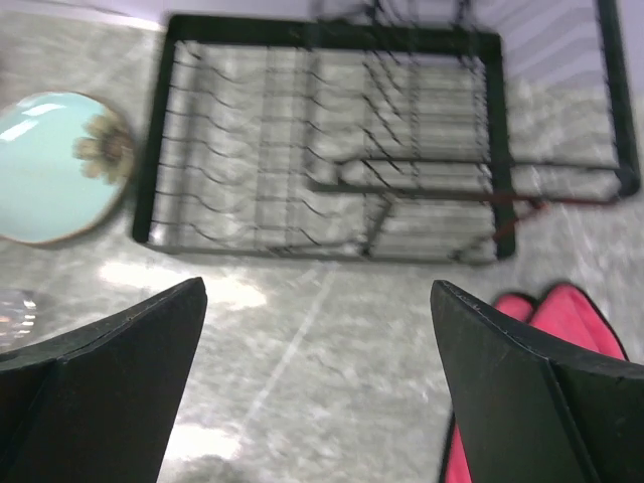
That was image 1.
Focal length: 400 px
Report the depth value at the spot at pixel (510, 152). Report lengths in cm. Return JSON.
{"answer_cm": 50.1}
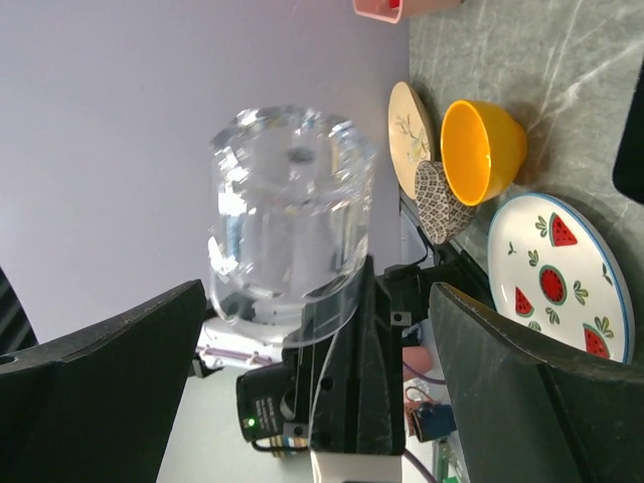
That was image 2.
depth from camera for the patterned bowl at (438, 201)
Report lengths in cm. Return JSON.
{"answer_cm": 49.9}
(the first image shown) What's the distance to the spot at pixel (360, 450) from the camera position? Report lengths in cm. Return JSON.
{"answer_cm": 42.4}
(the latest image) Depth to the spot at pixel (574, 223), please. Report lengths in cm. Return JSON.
{"answer_cm": 34.4}
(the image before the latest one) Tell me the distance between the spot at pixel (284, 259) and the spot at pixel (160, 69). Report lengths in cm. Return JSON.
{"answer_cm": 27.0}
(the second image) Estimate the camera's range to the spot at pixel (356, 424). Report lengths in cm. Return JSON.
{"answer_cm": 24.3}
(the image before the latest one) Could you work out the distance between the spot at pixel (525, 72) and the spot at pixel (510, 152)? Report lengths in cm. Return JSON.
{"answer_cm": 11.8}
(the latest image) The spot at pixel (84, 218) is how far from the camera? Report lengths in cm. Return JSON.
{"answer_cm": 77.3}
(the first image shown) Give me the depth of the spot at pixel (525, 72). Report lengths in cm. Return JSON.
{"answer_cm": 52.3}
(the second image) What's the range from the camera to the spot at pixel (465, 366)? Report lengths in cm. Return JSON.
{"answer_cm": 11.0}
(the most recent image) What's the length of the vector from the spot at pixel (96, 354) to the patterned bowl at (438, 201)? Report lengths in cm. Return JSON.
{"answer_cm": 46.3}
